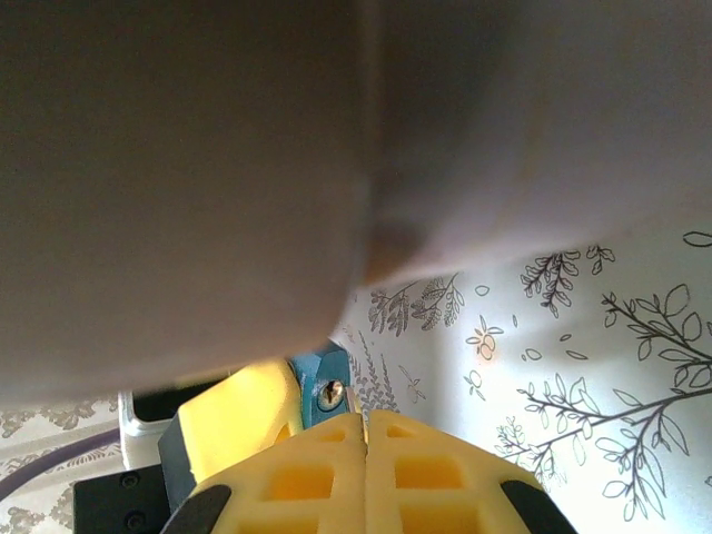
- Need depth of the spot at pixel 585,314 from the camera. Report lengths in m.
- 0.093 m
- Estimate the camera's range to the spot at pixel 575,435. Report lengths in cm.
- 10.1 cm
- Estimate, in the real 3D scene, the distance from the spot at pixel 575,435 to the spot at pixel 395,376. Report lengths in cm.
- 10.4 cm
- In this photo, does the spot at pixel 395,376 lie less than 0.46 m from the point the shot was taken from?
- yes
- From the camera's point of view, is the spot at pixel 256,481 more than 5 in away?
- no
